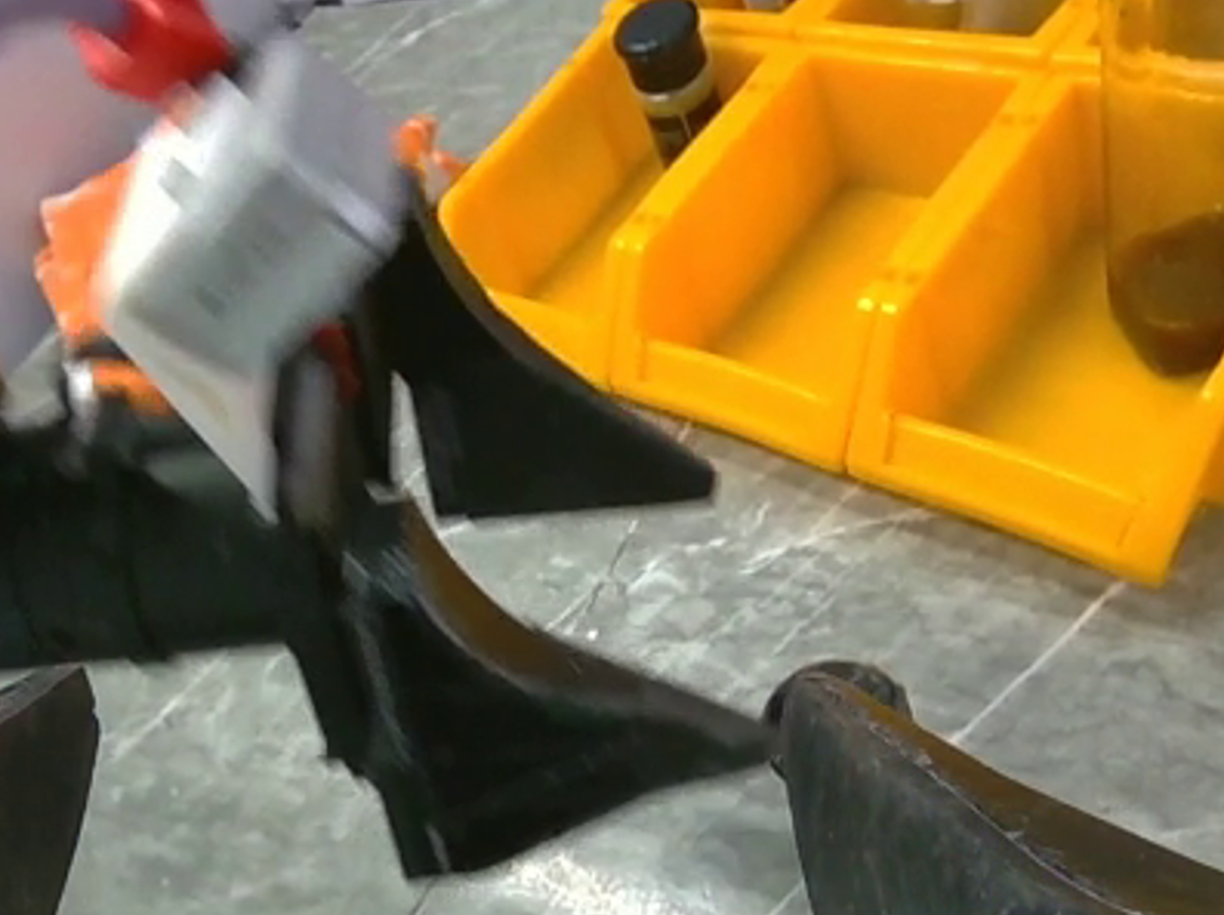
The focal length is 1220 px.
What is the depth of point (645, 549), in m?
0.528
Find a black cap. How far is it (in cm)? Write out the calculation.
Location: (658, 35)
Edge pixels: (644, 5), (684, 85)
Size in the image = sqrt((684 - 644)^2 + (85 - 5)^2) = 89 px
Actual size: about 4.1 cm
Depth = focal length * actual size / size in the image = 1220 * 4.1 / 89 = 56.2 cm
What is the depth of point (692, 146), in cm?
54.2
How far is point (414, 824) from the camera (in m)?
0.253
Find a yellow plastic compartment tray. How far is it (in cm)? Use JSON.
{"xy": [904, 358], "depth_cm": 45.3}
